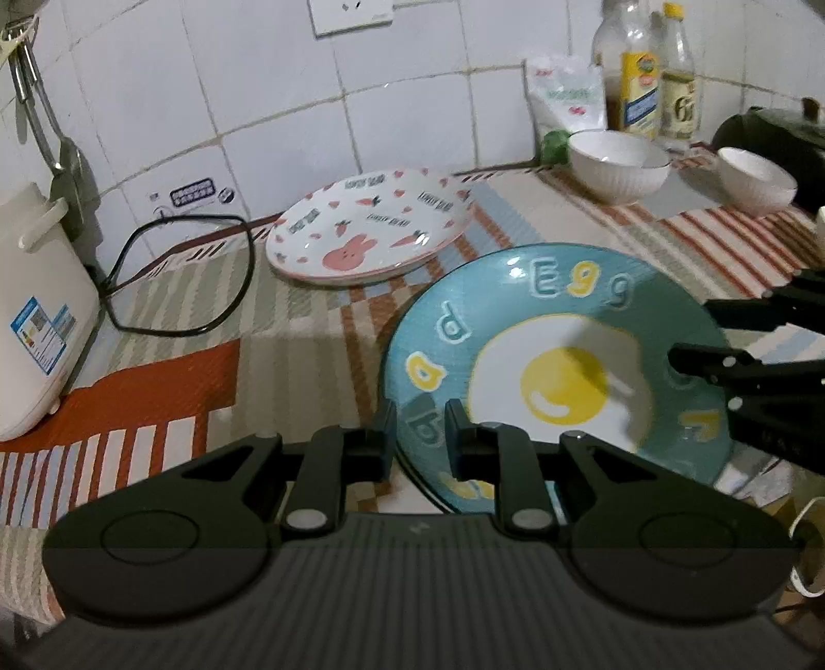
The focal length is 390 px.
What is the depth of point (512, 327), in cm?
22.3
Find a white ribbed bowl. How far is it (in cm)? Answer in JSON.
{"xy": [623, 168], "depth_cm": 31.2}
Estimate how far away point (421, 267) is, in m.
0.327
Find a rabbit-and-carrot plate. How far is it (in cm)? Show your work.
Location: (365, 229)
Endpoints: (266, 252), (471, 204)
Span in pixels = sqrt((471 - 266)**2 + (252 - 204)**2) = 211 px
Physical span ~ 19.6 cm
Depth = focal length * physical span / span in pixels = 390 * 19.6 / 211 = 36.2 cm
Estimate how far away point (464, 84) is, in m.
0.403
